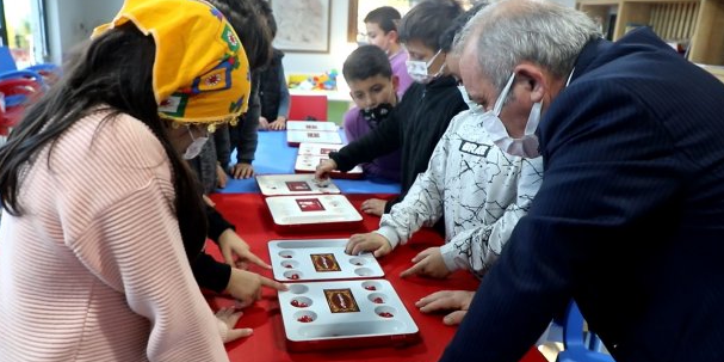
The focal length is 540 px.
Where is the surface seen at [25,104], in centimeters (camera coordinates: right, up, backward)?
(-43, 10, -69)

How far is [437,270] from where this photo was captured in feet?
3.93

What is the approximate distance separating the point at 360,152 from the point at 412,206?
21.7 inches

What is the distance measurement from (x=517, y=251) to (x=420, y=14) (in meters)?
1.25

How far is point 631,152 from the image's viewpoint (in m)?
0.64

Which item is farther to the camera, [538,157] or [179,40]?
[538,157]

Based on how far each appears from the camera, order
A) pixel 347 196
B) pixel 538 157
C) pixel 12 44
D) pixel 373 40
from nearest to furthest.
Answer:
pixel 538 157
pixel 347 196
pixel 373 40
pixel 12 44

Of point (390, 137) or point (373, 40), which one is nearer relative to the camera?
point (390, 137)

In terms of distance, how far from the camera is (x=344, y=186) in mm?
1905

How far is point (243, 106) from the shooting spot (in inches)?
30.3

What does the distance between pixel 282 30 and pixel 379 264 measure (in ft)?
15.7

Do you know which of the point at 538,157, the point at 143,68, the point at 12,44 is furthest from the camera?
the point at 12,44

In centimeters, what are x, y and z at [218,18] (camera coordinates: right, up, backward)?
(-18, 21, -68)

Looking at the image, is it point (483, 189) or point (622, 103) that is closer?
point (622, 103)

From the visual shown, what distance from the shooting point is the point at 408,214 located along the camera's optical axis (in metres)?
1.41

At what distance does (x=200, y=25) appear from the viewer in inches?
25.6

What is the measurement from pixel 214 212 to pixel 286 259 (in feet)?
0.77

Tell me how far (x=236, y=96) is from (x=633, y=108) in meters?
0.49

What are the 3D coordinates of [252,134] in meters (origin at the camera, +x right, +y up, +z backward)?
(-0.43, 0.18, -2.12)

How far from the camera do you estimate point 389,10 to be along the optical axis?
3629 millimetres

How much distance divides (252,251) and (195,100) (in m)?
0.66

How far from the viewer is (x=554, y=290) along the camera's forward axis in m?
0.70

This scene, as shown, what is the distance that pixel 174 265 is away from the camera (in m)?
0.60
